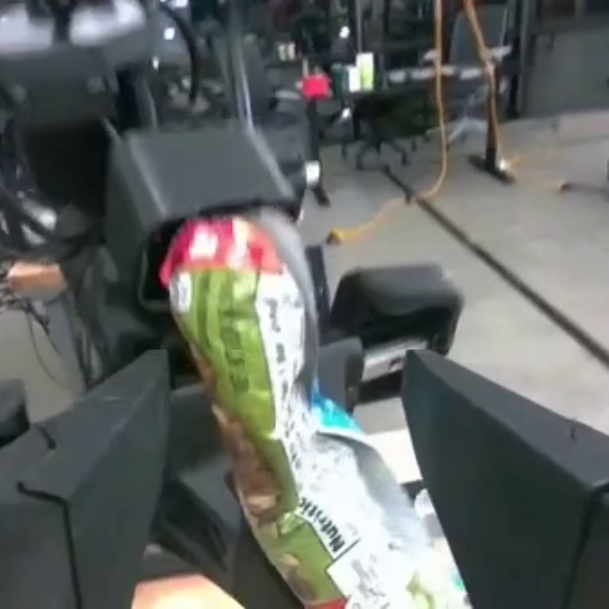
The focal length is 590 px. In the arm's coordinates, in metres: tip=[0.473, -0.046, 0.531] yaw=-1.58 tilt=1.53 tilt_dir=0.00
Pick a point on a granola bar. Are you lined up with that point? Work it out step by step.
Granola bar: at (256, 375)
Going straight down, the gripper lands at: (318, 521)
Error right in the image ~ -0.008 m
Error up in the image ~ 0.010 m
Image right, in the arm's axes = (cos(yaw), sin(yaw)) = (cos(-1.58), sin(-1.58)) = (-0.009, -1.000)
Image up, in the arm's axes = (-sin(yaw), cos(yaw)) = (1.000, -0.009)
Move = error right * image right + error up * image up = -0.008 * (-0.009, -1.000) + 0.010 * (1.000, -0.009) = (0.010, 0.008) m
Goal = tip + move = (0.473, -0.046) + (0.010, 0.008) = (0.483, -0.038) m
Length of the move = sqrt(0.010**2 + 0.008**2) = 0.013 m
Lined up (within 0.02 m)? 0.013 < 0.02, so yes
